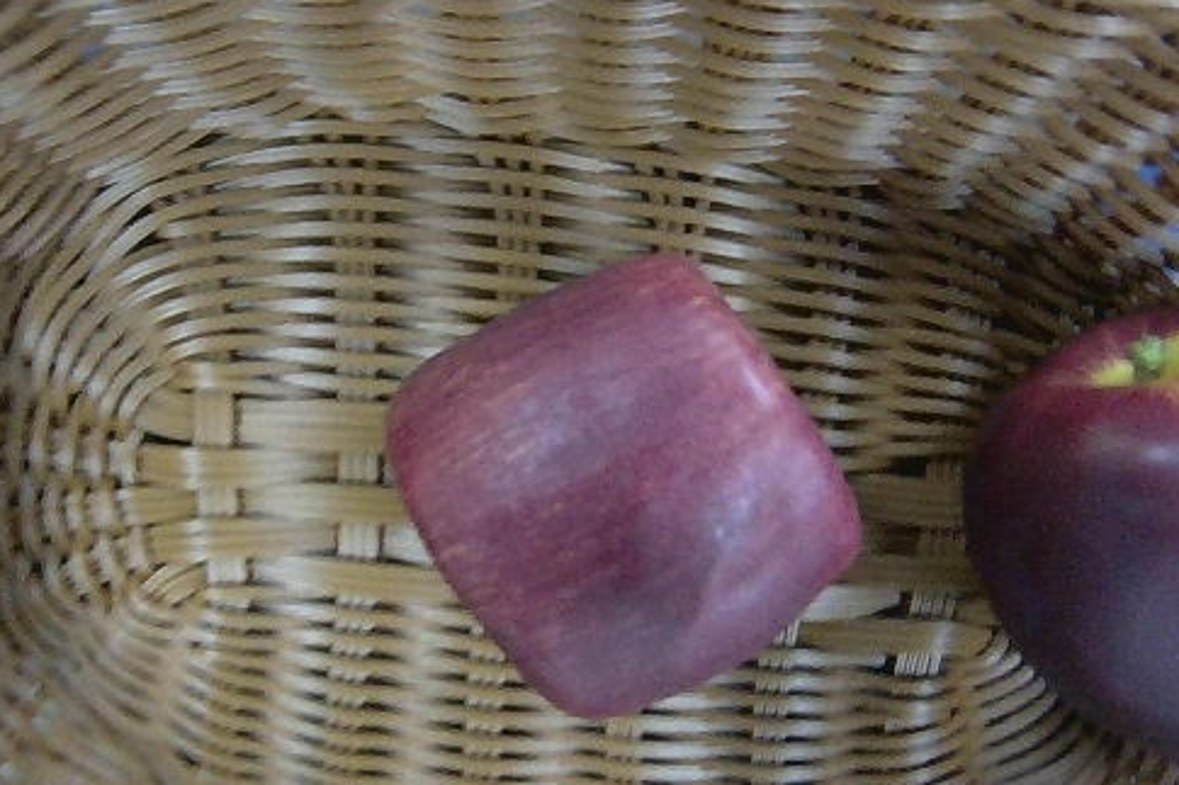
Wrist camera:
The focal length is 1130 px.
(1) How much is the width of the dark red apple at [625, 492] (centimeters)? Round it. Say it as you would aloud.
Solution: six centimetres
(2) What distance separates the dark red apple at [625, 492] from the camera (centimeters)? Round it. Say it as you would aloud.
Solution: seventeen centimetres
